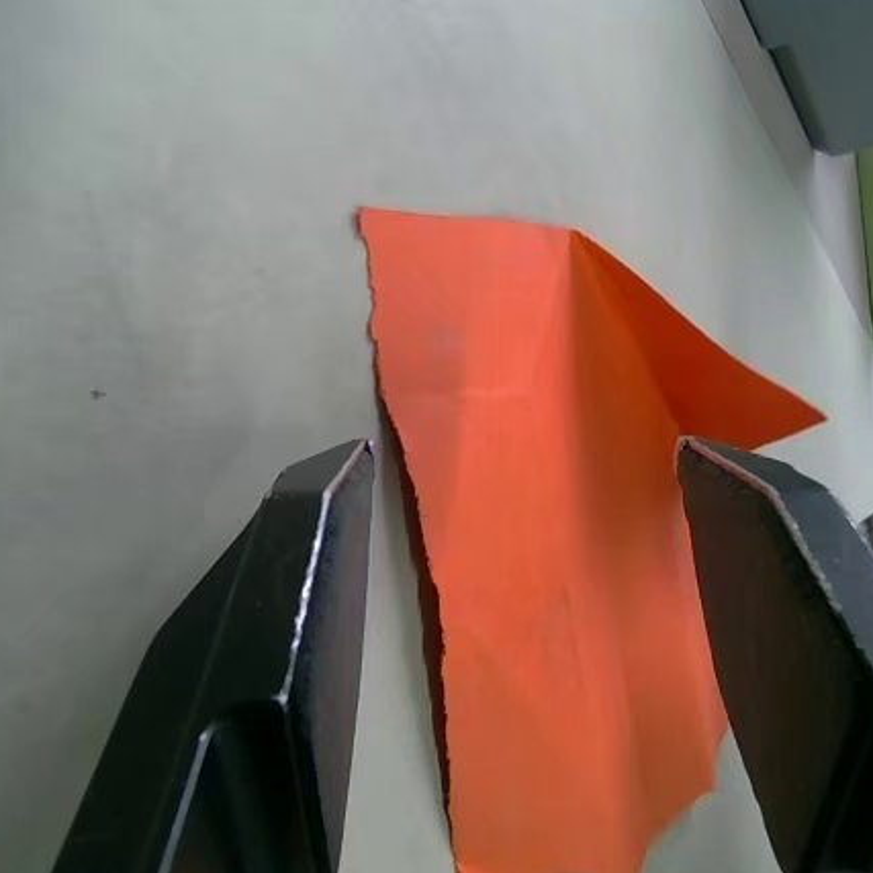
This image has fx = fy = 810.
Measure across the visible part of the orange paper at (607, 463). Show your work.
True size ≈ 14.0 cm
Endpoints: (578, 233), (656, 833)
Apparent size = sqrt((656 - 578)^2 + (833 - 233)^2) = 605 px
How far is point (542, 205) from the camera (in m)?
0.177
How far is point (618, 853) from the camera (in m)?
0.161
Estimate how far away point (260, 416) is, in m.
0.105
